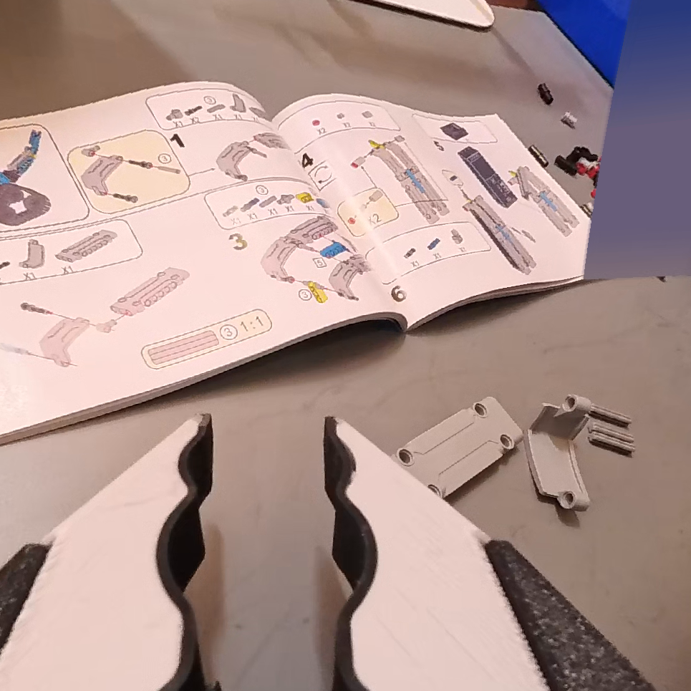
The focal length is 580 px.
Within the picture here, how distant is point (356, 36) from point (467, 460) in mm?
299

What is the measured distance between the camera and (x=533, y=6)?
59.0cm

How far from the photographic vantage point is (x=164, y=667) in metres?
0.063

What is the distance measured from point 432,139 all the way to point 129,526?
1.029 ft

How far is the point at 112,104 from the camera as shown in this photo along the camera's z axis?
0.814ft

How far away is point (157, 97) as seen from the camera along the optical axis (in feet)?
0.840

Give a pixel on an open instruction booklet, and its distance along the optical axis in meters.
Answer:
[185,238], 0.222 meters

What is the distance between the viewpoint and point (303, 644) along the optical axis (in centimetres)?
15.6

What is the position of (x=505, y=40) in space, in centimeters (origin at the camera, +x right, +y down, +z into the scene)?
(11.3, -21.5, 51.7)

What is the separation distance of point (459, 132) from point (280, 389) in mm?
237

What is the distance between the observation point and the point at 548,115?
1.547ft

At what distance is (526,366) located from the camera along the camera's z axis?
0.287 meters

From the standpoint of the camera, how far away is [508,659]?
0.070 meters

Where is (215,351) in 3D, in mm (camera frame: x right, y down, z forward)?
(-46, 4, 199)
